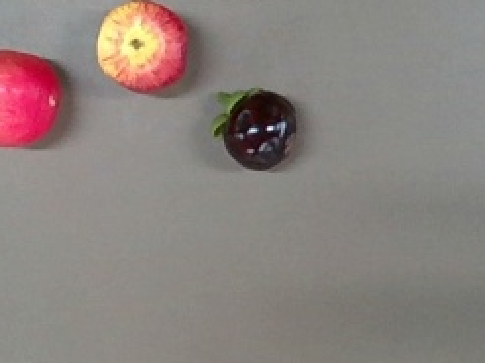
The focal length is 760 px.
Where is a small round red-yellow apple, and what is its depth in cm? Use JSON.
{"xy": [142, 44], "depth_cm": 56.4}
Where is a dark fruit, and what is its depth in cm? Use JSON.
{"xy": [256, 126], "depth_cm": 57.6}
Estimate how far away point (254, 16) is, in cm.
61.6
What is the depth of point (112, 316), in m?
0.654
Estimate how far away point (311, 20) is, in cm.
61.5
